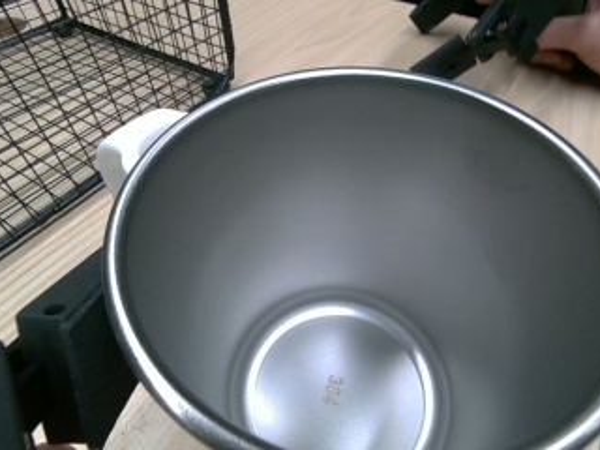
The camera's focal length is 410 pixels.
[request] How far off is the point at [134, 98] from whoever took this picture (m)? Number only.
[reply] 0.310
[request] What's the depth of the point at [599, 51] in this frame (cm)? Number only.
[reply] 28.9
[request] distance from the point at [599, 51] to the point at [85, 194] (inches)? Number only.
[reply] 14.4
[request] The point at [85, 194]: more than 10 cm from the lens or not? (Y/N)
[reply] Y
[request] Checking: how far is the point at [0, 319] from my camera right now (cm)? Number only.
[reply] 18.9
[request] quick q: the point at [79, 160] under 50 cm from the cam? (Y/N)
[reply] Y
